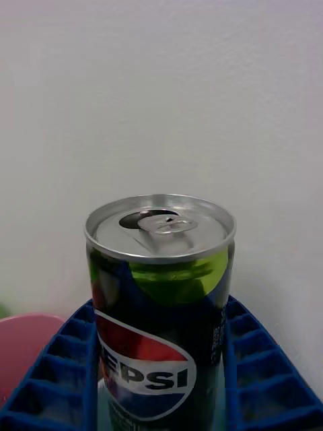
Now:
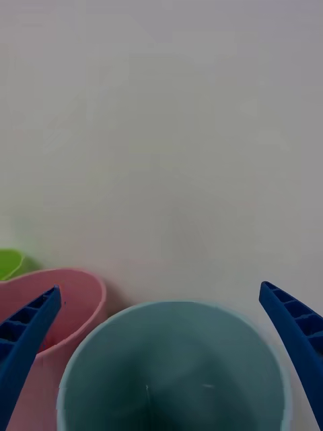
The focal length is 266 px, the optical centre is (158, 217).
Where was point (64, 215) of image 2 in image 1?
[25, 248]
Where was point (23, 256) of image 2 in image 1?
out of view
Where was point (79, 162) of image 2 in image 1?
[35, 184]
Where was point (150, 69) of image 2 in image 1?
[113, 58]
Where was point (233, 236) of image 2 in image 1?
[239, 268]
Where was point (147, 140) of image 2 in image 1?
[118, 152]
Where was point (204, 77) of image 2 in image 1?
[187, 64]
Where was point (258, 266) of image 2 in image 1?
[273, 302]
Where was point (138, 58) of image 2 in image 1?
[97, 45]
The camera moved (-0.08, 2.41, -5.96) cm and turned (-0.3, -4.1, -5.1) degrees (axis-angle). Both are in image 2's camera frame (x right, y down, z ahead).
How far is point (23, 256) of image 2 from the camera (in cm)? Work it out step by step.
Same point in image 1: out of view, so can't triangulate
Depth ≈ 42.4 cm
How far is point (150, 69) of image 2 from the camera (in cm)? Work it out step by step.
Same point in image 1: (113, 58)
Lens distortion: small
Without the rotation = (113, 58) rotated by (0.3, 4.1, 5.1) degrees = (146, 55)
Shift in y = 55 − 69 = -14 px
Pixels from centre = 55 − 217 = -162 px
Depth = (focal length × move down − pixels from centre × move ahead) / shift = (266 × 2.41 − (-162) × (-5.96)) / (-14) = (641.06 − 965.52) / (-14) = -324.46 / (-14) = 23.2 cm
